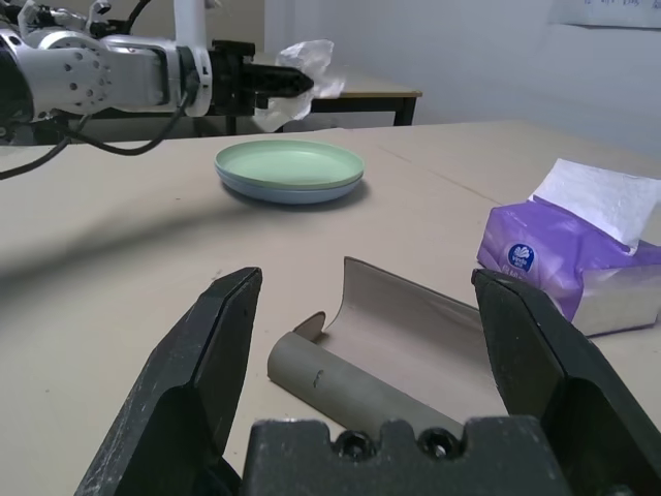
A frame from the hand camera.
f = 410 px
[INFO] distance to the surface at column 370, row 92 minus distance to the surface at column 28, row 211: 970mm.
[INFO] the surface at column 352, row 157 to the surface at column 540, row 220 dist: 287mm.
[INFO] depth of the surface at column 85, row 228: 383mm.
[INFO] camera-to-surface at column 540, row 220 distance: 354mm.
[INFO] Distance (the surface at column 526, row 194, the surface at column 85, row 228): 572mm.
